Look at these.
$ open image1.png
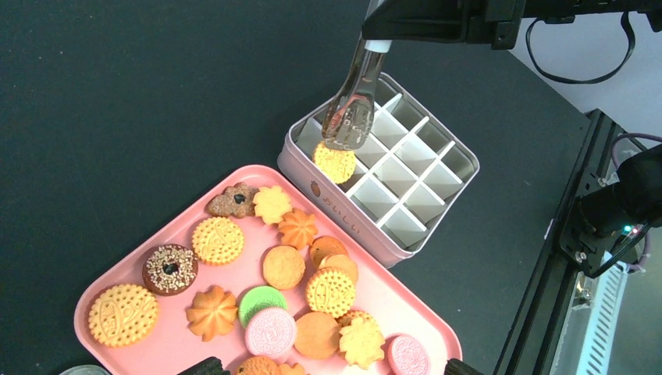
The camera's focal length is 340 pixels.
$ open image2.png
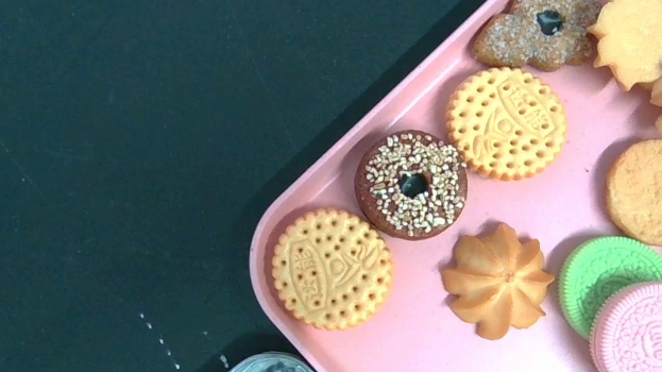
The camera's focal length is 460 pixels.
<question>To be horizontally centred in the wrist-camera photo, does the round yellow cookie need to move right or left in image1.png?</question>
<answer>right</answer>
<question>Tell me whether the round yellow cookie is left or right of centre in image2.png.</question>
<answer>right</answer>
